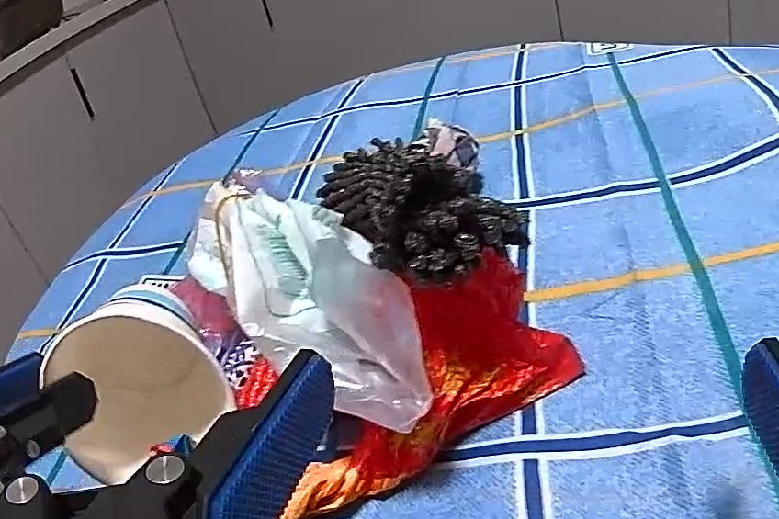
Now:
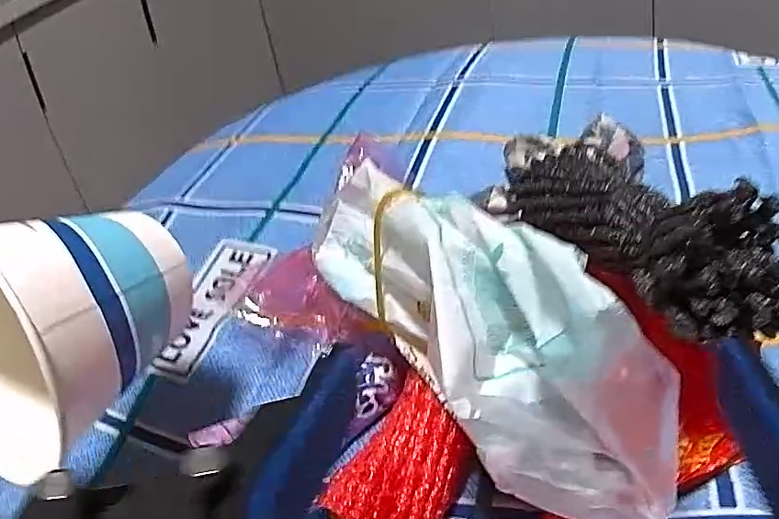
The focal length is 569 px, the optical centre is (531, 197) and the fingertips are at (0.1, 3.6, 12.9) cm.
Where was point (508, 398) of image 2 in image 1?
[299, 327]
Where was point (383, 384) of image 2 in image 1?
[252, 359]
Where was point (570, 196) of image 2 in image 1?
[357, 181]
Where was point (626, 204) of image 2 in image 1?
[392, 177]
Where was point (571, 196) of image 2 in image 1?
[357, 181]
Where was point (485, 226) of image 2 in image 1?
[270, 205]
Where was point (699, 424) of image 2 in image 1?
[484, 358]
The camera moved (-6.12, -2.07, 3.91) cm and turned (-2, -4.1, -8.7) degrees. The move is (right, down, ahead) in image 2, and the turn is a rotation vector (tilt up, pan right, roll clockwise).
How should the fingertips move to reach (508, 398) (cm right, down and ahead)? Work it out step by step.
Same point in image 1: (299, 327)
Lens distortion: too large to triangulate
Estimated depth ≈ 11.7 cm
Right of the camera ≈ -0.5 cm
Down from the camera ≈ 4.3 cm
From the fingertips = (right, down, depth) - fingertips = (-0.5, 4.3, 11.7) - (0.1, 3.6, 12.9) = (-0.6, 0.7, -1.2) cm
If I closed now, would that point be between the fingertips? yes
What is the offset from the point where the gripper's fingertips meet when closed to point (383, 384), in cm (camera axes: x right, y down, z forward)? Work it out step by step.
Same point in image 1: (252, 359)
Lens distortion: too large to triangulate
Estimated depth ≈ 19.0 cm
Right of the camera ≈ -5.3 cm
Down from the camera ≈ 6.7 cm
From the fingertips = (right, down, depth) - fingertips = (-5.3, 6.7, 19.0) - (0.1, 3.6, 12.9) = (-5.4, 3.1, 6.1) cm
If I closed now, would that point be between the fingertips? no
